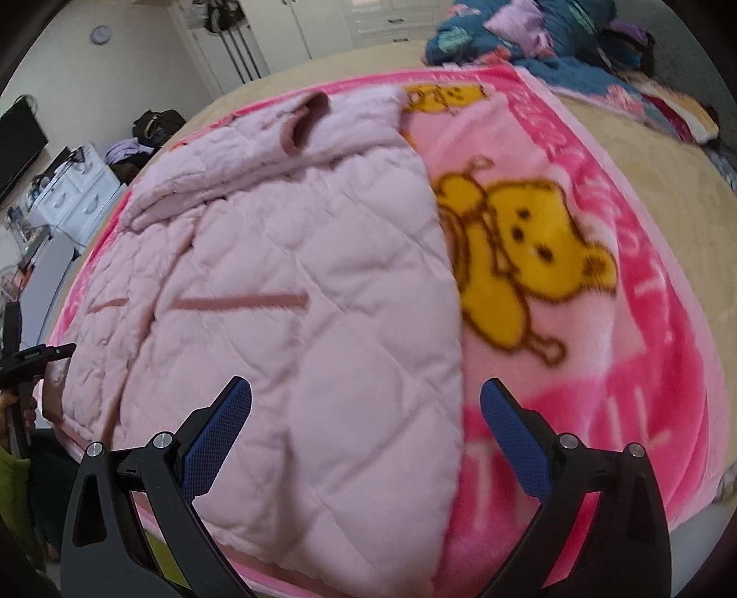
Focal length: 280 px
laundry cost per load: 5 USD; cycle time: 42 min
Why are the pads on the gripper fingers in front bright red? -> They're blue, not red.
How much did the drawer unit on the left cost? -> Can't tell from the photo.
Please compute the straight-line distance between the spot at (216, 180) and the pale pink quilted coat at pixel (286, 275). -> roughly 21.5 centimetres
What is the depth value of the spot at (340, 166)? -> roughly 27.8 centimetres
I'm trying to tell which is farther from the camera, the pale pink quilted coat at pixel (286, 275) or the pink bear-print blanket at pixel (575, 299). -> the pale pink quilted coat
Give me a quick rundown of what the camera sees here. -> A pale pink quilted coat is laid out on a bright pink blanket with yellow bear prints, on top of a bed. Two black gripper fingers with blue pads are in the foreground, and part of another gripper shows at the left edge. Behind are white cabinets, a small drawer unit and a heap of bedding.
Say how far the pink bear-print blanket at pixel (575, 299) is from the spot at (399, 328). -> roughly 12.6 centimetres
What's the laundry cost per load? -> The laundry cost is 5 USD per load.
